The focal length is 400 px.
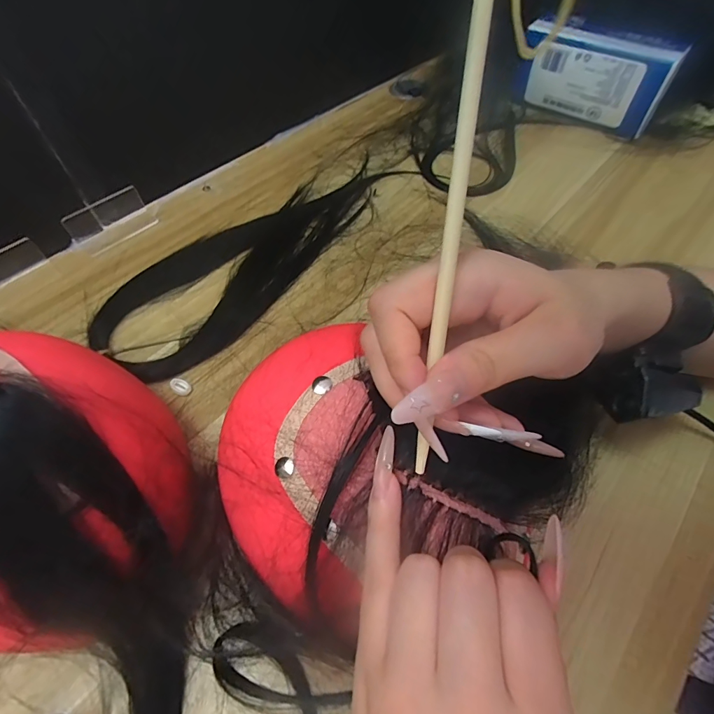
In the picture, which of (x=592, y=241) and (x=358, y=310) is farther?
(x=592, y=241)

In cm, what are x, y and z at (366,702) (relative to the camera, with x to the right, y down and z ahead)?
(0.3, 11.7, 13.7)

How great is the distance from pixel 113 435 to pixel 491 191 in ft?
1.512

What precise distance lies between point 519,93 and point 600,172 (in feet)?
0.551

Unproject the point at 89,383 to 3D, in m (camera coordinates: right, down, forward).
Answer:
(-0.149, 0.015, 0.223)

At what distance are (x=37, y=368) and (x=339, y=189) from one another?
0.370 metres

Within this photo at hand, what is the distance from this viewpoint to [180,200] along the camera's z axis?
0.463 metres

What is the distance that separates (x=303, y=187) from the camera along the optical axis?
469 millimetres

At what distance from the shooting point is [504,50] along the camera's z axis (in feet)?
1.623

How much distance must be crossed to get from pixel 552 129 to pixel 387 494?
1.928 feet

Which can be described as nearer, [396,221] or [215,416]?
[215,416]

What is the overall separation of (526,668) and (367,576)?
0.057 m

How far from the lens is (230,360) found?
34.1 centimetres

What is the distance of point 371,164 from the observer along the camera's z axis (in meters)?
0.505

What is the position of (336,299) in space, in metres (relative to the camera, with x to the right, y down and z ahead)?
(-0.020, -0.055, 0.382)

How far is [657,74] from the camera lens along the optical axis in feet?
1.557

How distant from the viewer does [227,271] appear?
0.392 meters

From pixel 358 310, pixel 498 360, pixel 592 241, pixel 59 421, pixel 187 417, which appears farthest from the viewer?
pixel 592 241

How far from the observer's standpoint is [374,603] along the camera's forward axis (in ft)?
0.482

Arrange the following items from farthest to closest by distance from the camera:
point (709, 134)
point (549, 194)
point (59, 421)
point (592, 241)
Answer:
point (709, 134) → point (549, 194) → point (592, 241) → point (59, 421)

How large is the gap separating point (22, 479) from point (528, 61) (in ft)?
2.129

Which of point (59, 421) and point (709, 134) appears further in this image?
point (709, 134)

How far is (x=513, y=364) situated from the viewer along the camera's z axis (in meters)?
0.151
